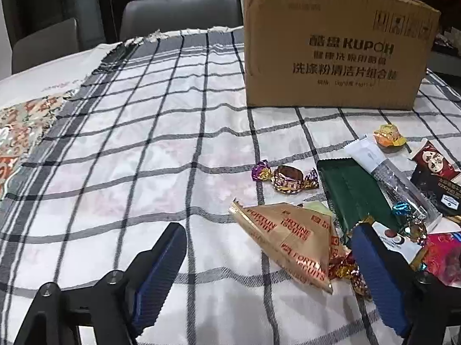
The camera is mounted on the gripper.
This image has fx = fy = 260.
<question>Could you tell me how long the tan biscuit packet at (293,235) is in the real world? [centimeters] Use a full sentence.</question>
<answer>In the real world, the longest dimension of the tan biscuit packet at (293,235) is about 5.5 cm.</answer>
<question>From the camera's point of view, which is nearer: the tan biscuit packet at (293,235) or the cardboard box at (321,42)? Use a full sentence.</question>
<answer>In this photo, of the tan biscuit packet at (293,235) and the cardboard box at (321,42), the one closer to the camera is the tan biscuit packet.</answer>
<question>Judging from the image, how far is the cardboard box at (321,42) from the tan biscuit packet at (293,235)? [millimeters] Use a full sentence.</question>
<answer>In the real scene, the cardboard box at (321,42) and the tan biscuit packet at (293,235) are separated by 208 mm, point to point.</answer>
